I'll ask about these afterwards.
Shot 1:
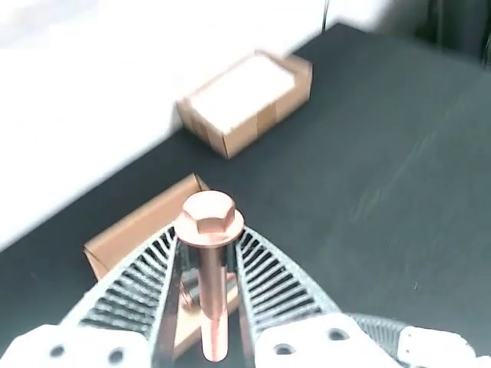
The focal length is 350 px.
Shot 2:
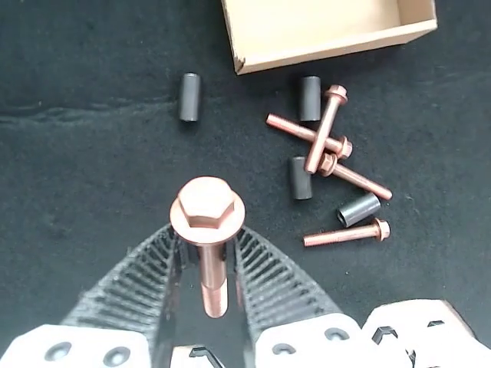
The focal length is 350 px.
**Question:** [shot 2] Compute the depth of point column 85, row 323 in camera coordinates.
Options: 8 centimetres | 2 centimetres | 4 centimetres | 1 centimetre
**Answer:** 8 centimetres

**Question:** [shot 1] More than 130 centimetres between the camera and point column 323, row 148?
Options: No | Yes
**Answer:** No

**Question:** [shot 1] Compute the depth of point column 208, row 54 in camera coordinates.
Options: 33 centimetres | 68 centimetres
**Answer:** 68 centimetres

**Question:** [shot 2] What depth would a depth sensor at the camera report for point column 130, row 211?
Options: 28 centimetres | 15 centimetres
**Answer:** 28 centimetres

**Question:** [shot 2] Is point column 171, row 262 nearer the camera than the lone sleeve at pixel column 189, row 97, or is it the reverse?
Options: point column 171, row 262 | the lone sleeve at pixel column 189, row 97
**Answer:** point column 171, row 262

